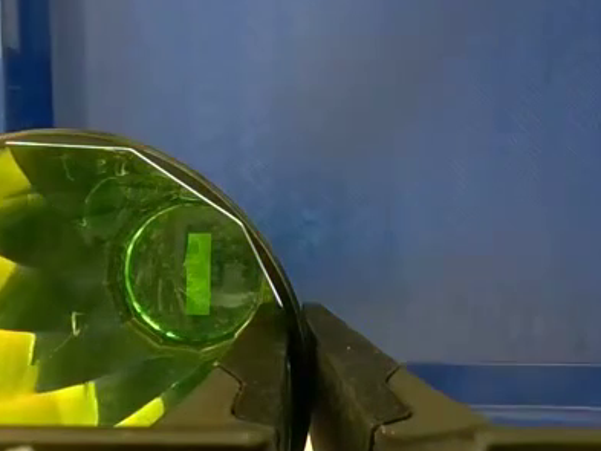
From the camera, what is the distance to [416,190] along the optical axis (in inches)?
9.20

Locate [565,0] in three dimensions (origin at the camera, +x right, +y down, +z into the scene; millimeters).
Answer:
(116, -99, 233)

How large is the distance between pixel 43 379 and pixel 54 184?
4.9 cm

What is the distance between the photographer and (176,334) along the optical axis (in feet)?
0.44

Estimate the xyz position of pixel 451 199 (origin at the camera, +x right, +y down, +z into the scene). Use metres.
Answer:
(0.068, -0.012, 0.234)

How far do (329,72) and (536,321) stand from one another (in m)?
0.15

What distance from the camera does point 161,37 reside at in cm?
22.9

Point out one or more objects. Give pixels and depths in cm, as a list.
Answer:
- cup [72, 306]: 12.7 cm

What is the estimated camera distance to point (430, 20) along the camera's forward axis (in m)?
0.23

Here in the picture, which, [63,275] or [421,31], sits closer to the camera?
[63,275]

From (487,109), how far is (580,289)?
93 mm

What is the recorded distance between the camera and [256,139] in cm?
23.1

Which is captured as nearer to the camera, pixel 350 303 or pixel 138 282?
pixel 138 282

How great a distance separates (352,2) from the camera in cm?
22.9

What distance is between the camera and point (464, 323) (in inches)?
9.26

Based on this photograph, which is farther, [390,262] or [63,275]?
[390,262]

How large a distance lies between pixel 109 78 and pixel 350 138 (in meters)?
0.12

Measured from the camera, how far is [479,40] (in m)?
0.23
